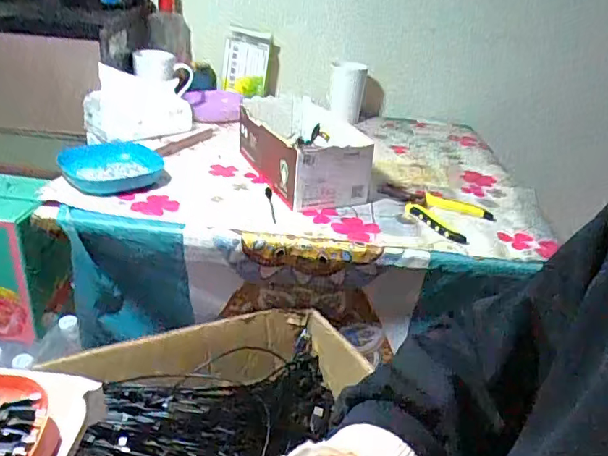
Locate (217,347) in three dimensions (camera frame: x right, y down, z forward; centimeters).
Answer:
(-12.3, 17.0, 75.5)

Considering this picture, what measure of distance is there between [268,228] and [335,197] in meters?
0.116

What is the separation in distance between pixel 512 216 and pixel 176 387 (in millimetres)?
546

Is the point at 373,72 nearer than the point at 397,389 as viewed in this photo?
No

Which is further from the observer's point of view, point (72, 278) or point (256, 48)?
point (256, 48)

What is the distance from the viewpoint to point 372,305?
0.770 meters

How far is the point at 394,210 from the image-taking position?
788mm

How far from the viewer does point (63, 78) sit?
82.1cm

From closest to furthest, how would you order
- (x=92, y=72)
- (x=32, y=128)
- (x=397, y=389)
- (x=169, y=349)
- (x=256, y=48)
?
1. (x=397, y=389)
2. (x=169, y=349)
3. (x=92, y=72)
4. (x=32, y=128)
5. (x=256, y=48)

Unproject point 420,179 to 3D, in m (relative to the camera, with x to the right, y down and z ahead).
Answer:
(0.195, -0.081, 0.895)

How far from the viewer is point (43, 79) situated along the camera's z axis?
829mm

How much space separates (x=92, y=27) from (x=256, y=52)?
313 mm

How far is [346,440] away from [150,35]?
0.960m

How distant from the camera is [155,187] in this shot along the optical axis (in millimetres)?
777

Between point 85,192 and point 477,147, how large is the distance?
737 mm

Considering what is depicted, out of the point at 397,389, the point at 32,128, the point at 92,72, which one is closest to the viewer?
the point at 397,389

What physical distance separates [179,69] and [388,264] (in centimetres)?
57.6

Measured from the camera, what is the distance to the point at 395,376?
31.8 cm

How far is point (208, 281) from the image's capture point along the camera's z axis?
74.2 centimetres

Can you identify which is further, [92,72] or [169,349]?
[92,72]

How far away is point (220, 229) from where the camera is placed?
69.6cm

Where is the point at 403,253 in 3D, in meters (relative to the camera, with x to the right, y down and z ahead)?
(0.130, 0.034, 0.698)

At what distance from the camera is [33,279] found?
0.848 m
